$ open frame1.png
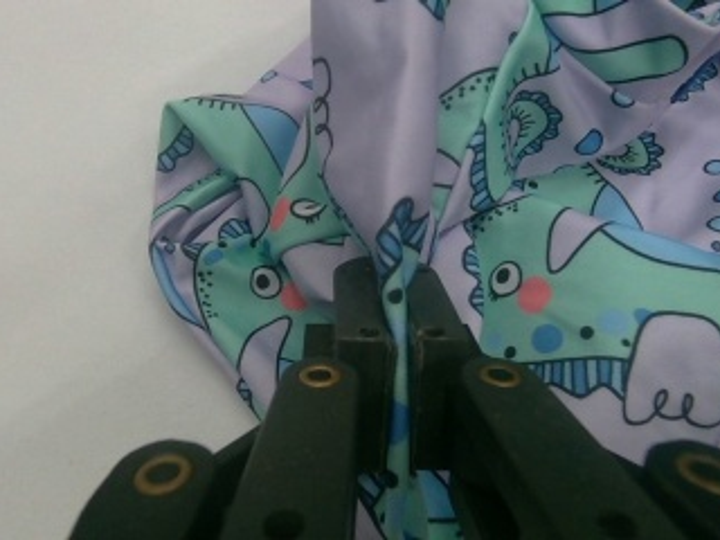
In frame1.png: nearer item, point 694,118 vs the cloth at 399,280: The cloth at 399,280
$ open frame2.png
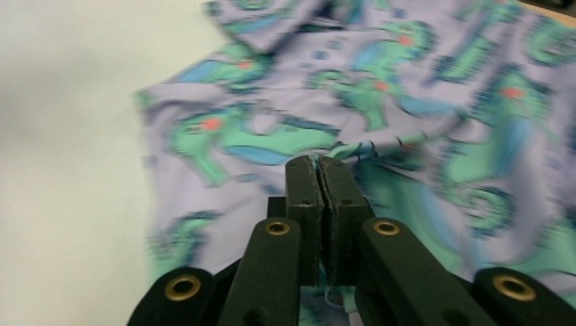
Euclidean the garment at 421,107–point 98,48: 0.271 m
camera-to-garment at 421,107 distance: 0.188 m
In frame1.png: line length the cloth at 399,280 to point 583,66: 0.091 m
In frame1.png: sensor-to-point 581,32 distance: 0.130 m
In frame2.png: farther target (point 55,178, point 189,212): Point 55,178
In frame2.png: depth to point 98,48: 0.260 m
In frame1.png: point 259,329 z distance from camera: 0.119 m
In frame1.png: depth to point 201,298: 0.125 m
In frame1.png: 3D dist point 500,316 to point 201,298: 0.074 m
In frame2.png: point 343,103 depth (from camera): 0.192 m
